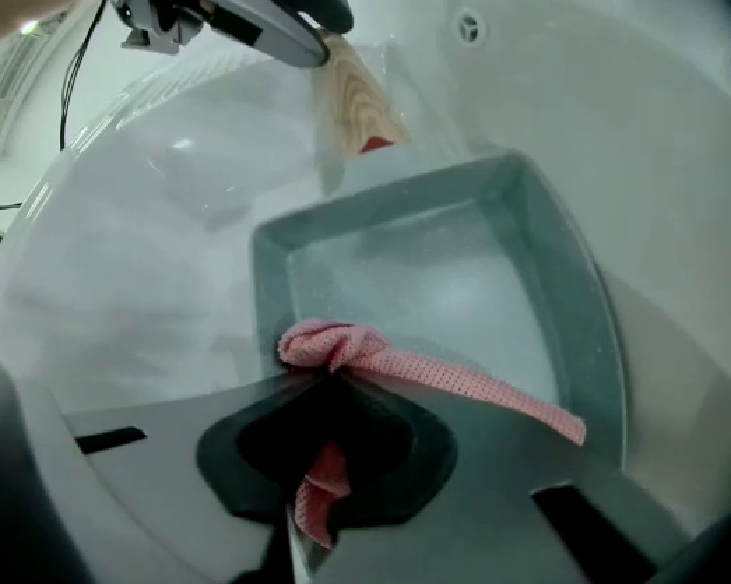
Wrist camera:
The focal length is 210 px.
Question: how far away is the point at (253, 173) from the camera in this shot
Reply in plain English.
Answer: I'd estimate 6.6in.

Question: What's the distance from my viewpoint to the scrubber at (366, 354)? Reply in plain English.
Answer: 4.6in.

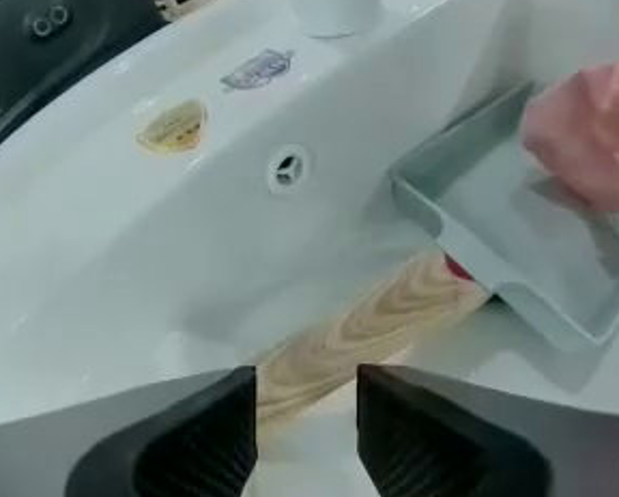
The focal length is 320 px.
Question: how far away is the point at (514, 287) from the camera in this shot
Reply in plain English.
Answer: I'd estimate 6.1in.

Question: What's the distance from my viewpoint to the point at (271, 317)? Reply in plain English.
Answer: 8.2in.

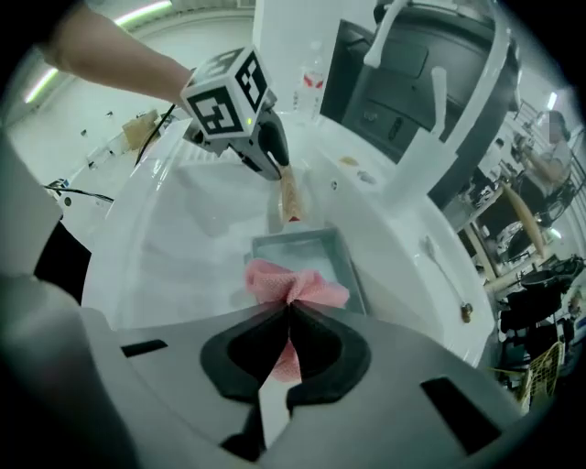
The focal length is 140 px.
Question: how far away is the point at (178, 266) from the camera in this shot
Reply in plain English.
Answer: I'd estimate 8.4in.

Question: What's the distance from my viewpoint to the point at (206, 273)? Reply in plain English.
Answer: 9.0in.

